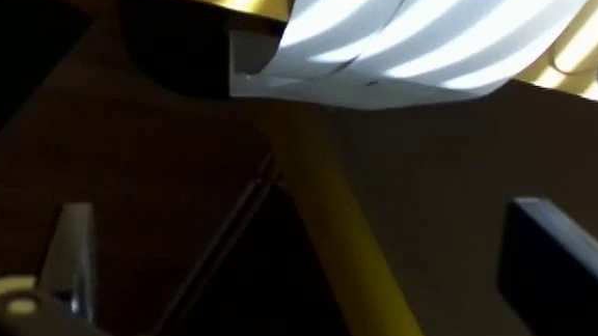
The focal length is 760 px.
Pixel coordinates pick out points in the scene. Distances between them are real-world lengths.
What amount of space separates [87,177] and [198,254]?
361 millimetres

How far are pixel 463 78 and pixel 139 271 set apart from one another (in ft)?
4.374

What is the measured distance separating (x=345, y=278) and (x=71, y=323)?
0.748 m

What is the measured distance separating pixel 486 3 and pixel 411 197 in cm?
91.5

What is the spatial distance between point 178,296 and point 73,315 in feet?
5.185

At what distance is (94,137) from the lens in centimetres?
126.1

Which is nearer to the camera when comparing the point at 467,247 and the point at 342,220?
the point at 342,220

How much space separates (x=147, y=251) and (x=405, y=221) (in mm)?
580

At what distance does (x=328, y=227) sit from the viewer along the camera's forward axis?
88.3 centimetres

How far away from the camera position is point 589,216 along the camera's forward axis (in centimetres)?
97.8

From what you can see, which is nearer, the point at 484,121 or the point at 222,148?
the point at 484,121

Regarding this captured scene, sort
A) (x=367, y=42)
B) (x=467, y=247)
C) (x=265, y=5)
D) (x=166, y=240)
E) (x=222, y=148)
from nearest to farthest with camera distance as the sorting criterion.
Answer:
(x=265, y=5) → (x=367, y=42) → (x=467, y=247) → (x=222, y=148) → (x=166, y=240)

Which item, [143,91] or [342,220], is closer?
[342,220]

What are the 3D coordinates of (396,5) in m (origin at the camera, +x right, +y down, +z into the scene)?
(0.034, -0.058, 0.282)

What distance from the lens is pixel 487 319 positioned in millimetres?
1053

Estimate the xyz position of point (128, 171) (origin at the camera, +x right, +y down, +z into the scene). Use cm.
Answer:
(-30.9, 0.8, 135.5)

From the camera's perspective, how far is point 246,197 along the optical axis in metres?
1.503

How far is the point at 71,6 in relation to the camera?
1041mm

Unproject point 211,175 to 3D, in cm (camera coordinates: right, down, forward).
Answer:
(-16.7, 1.5, 144.3)

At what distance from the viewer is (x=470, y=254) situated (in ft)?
3.620

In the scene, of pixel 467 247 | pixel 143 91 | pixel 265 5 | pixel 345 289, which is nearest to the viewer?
pixel 265 5

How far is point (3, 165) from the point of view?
1.228 meters

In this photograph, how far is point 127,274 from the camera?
1.568 meters
